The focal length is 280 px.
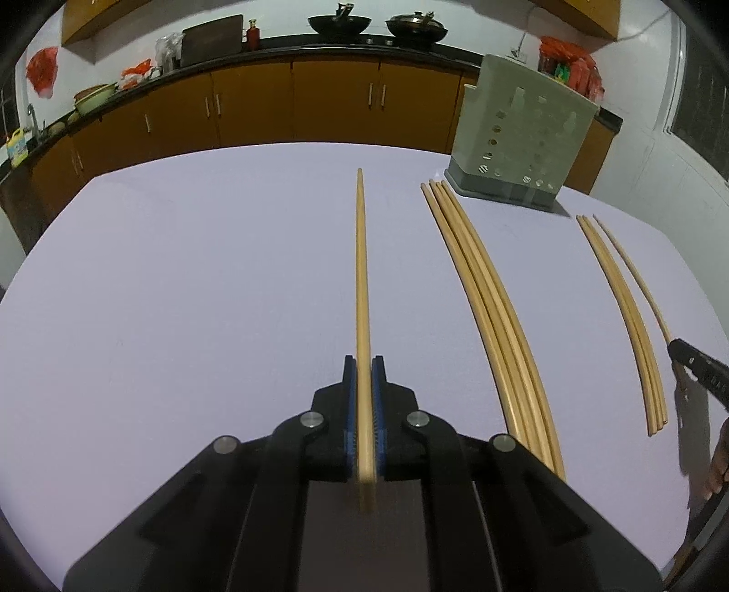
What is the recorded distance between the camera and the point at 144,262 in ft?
0.55

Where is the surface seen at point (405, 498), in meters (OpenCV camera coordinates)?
(0.017, 0.082, 0.092)

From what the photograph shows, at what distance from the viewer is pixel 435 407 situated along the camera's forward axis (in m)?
0.12

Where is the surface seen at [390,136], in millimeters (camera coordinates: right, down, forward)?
(129, -780, 1192)

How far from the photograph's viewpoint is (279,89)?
0.95 m

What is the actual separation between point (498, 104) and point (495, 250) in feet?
0.43

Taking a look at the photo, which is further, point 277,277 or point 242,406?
point 277,277

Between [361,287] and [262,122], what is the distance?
1.31m

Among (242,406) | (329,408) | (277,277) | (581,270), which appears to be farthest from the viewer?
(581,270)

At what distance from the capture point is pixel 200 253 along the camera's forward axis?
0.18m

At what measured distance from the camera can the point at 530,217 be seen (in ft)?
0.81

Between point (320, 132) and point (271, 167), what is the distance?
110.3 cm

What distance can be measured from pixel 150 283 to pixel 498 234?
27.7 cm

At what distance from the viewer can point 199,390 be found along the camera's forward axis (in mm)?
117

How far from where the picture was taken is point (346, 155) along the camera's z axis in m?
0.29

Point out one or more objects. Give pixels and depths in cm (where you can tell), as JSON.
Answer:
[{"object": "lilac worktop", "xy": [182, 273], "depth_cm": 16.3}, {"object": "smaller group", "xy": [624, 310]}, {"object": "perforated utensil holder", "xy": [520, 141], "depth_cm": 20.2}]

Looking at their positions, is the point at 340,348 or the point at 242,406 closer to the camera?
the point at 242,406

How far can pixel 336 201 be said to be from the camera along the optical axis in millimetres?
224
